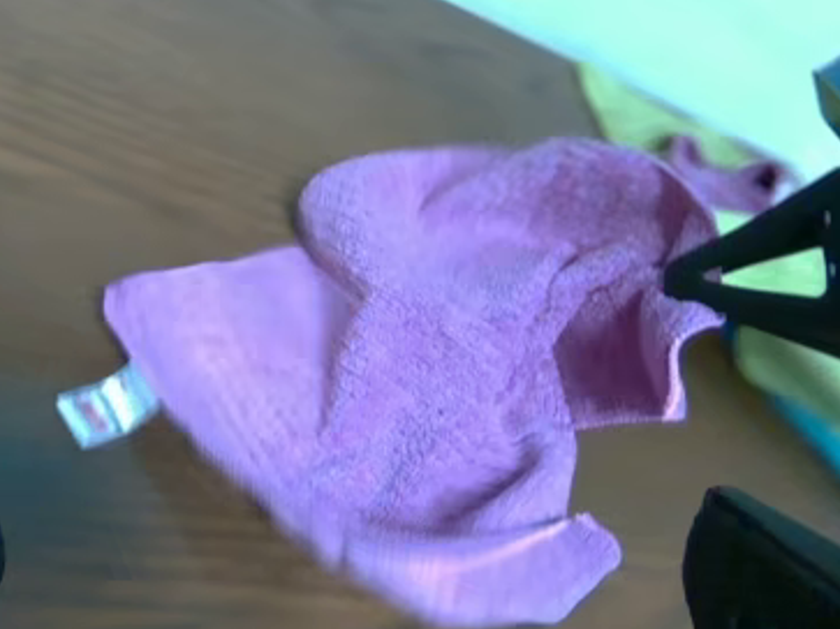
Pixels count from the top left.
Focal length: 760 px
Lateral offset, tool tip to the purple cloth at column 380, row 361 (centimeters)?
right by 2.1 centimeters

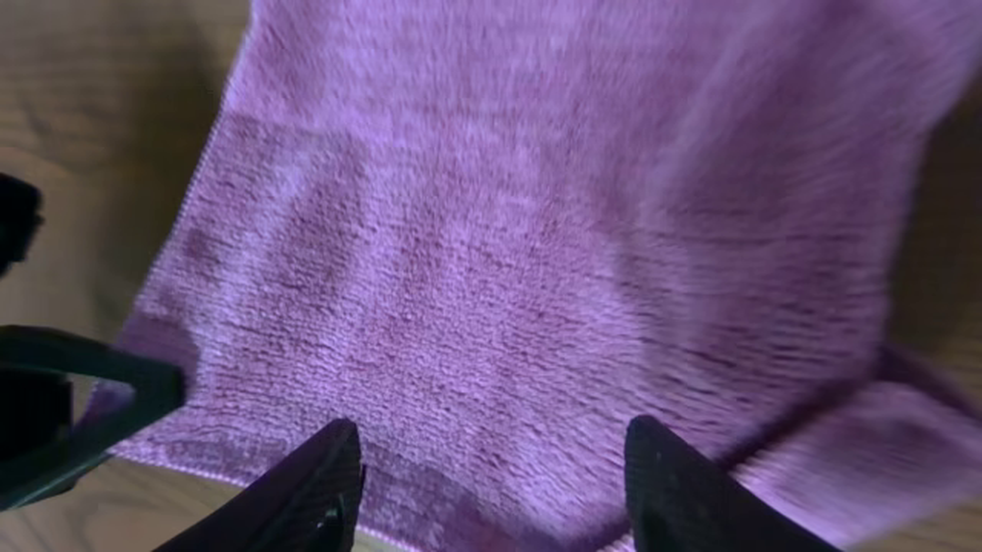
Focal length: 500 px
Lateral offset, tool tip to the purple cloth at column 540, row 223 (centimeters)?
right by 1.7 centimeters

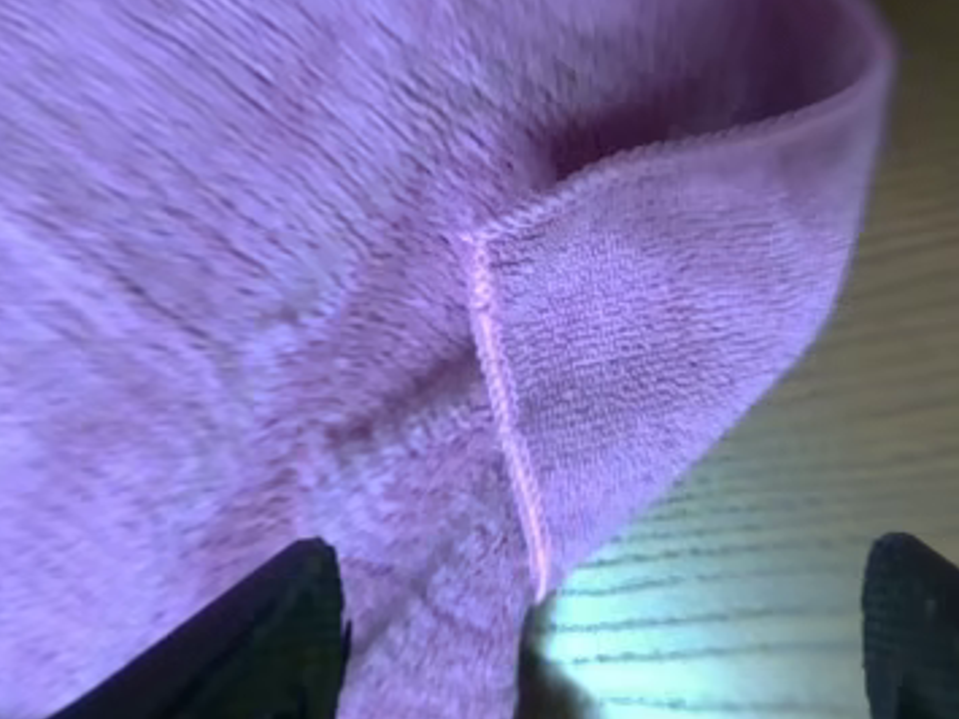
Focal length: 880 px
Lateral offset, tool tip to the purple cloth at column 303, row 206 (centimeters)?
left by 6.4 centimeters

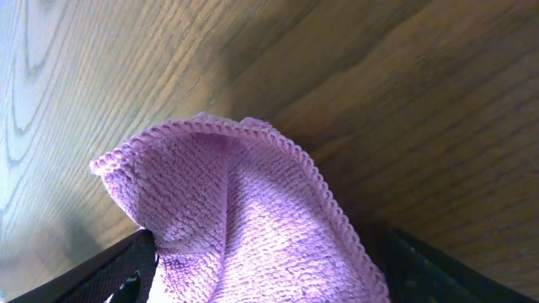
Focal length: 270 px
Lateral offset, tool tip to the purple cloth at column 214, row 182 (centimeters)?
left by 2.0 centimeters

